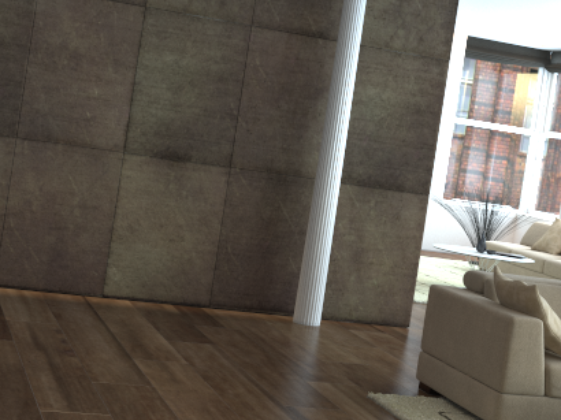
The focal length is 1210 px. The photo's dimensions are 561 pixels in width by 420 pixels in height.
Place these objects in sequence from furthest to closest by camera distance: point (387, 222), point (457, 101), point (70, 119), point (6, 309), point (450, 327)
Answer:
1. point (457, 101)
2. point (387, 222)
3. point (70, 119)
4. point (6, 309)
5. point (450, 327)

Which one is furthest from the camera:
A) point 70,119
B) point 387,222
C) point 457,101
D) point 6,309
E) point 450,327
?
point 457,101

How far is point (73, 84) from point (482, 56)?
31.2 ft

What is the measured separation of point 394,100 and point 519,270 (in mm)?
5245

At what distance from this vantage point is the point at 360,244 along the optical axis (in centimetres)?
886

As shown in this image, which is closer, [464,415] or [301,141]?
[464,415]

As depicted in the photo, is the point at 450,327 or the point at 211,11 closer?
the point at 450,327

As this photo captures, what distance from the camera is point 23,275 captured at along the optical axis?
8.20 meters

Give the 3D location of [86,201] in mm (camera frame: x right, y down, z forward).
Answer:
(-1306, -59, 8264)

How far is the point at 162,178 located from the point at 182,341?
1576mm

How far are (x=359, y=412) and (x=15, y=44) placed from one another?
3.61 meters

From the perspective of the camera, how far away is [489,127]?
1685 cm

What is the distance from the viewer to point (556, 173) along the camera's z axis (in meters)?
16.5

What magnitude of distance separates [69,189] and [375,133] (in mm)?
2232

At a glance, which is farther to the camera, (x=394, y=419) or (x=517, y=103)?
(x=517, y=103)

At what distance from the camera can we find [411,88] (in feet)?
29.0

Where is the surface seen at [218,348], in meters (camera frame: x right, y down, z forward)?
(-0.36, 0.80, 7.14)

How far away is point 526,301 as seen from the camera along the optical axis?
5944mm

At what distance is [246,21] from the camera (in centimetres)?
844

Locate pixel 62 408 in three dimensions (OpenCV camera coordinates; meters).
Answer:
(-0.93, 0.84, 5.24)

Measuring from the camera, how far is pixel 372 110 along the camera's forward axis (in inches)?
346

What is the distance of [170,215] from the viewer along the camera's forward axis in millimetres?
8435

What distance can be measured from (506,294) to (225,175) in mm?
2944
